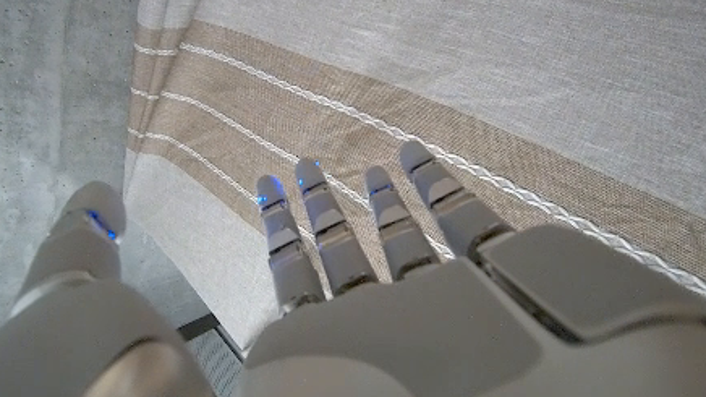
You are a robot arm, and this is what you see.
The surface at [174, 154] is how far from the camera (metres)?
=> About 0.839 metres.
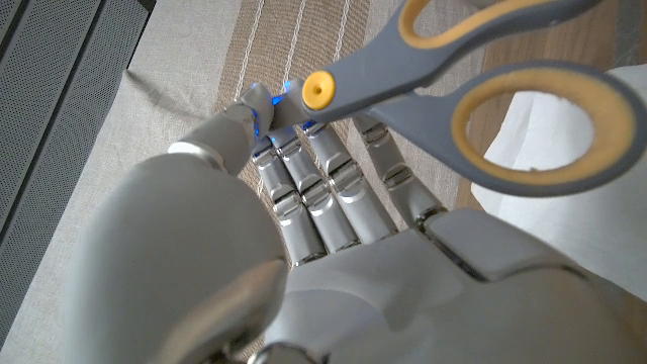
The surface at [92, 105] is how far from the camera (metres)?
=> About 1.084 metres.
